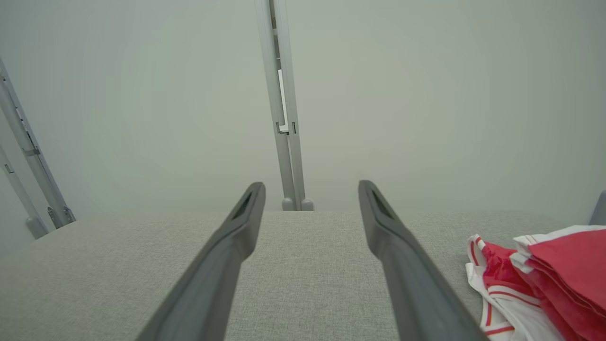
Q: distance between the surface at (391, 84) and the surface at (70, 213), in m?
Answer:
The surface at (391, 84) and the surface at (70, 213) are 1.394 m apart.
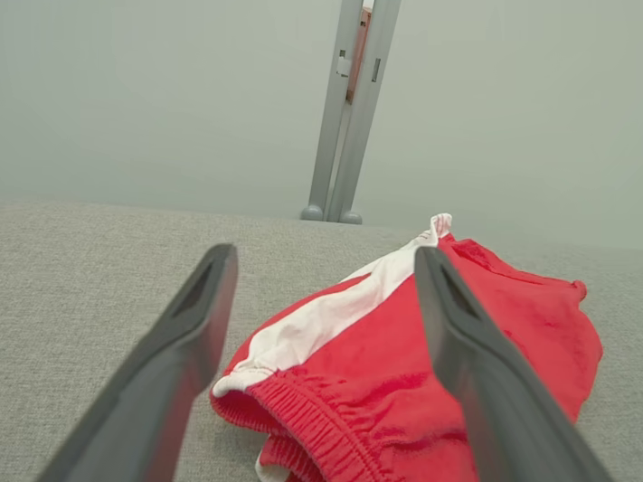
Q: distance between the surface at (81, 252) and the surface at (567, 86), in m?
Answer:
The surface at (81, 252) and the surface at (567, 86) are 0.779 m apart.
